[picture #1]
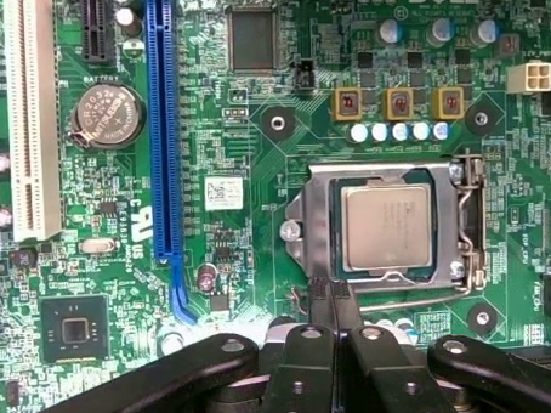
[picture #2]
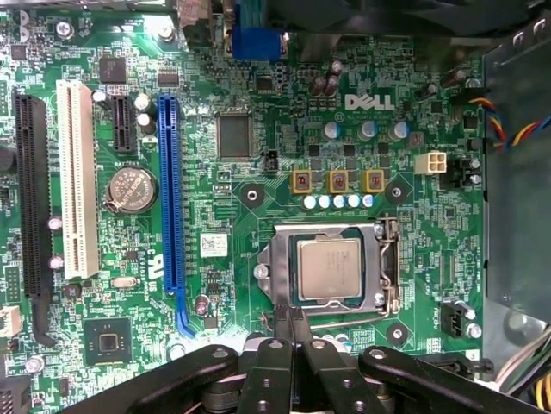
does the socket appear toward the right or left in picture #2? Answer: right
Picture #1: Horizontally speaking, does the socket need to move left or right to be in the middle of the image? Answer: left
